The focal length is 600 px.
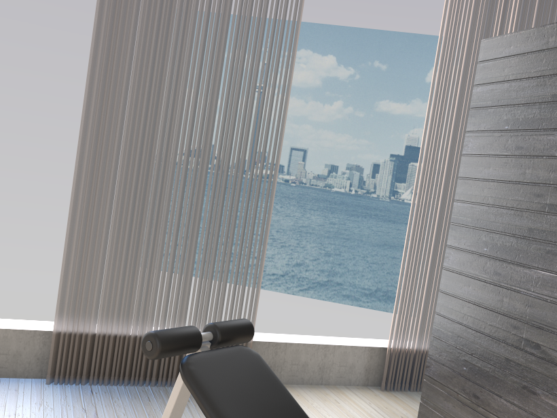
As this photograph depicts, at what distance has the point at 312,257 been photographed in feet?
108

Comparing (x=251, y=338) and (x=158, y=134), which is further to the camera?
(x=158, y=134)

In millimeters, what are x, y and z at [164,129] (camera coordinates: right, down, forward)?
(-611, -426, 3212)

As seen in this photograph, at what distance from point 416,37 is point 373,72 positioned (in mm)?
2821

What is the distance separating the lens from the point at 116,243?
125 inches

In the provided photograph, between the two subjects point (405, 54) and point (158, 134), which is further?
point (405, 54)

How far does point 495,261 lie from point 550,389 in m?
0.65

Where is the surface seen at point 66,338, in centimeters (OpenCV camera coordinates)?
(-110, 67, 310)

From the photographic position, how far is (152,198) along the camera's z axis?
10.5ft

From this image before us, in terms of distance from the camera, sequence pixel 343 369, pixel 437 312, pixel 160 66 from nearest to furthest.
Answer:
pixel 160 66, pixel 437 312, pixel 343 369

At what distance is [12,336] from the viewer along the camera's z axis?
3.08 metres

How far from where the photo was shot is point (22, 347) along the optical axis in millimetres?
3098

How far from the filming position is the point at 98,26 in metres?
3.02

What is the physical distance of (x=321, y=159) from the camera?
32.6m

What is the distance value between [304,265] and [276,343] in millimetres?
29370

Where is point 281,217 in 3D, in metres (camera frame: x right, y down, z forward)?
(0.16, 0.48, 33.00)

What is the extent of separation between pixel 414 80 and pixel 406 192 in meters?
5.83

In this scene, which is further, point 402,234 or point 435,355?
point 402,234

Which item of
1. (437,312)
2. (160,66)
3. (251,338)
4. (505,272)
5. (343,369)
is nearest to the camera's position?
(251,338)

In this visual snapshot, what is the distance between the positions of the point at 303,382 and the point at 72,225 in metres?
1.70

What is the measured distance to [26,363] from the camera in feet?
10.2

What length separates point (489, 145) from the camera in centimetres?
315

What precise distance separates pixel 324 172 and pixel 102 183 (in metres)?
29.7
